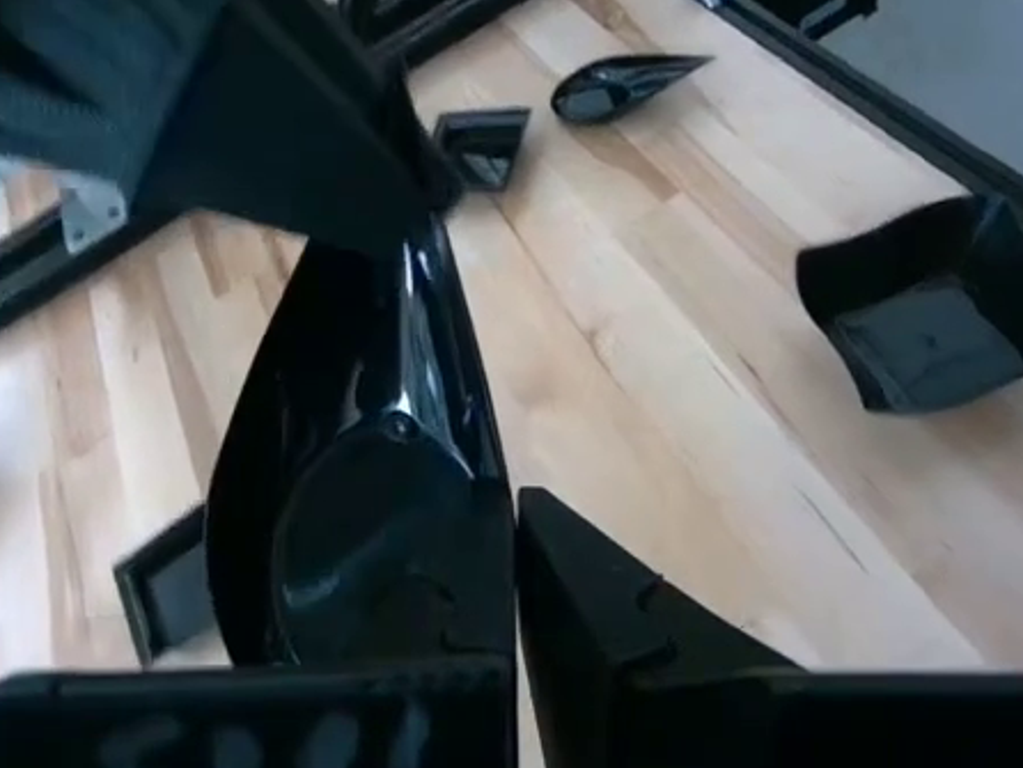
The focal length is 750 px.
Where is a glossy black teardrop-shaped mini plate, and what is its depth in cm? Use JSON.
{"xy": [608, 90], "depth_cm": 43.7}
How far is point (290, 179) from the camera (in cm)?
10.3
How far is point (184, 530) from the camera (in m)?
0.38
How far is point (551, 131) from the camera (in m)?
0.45
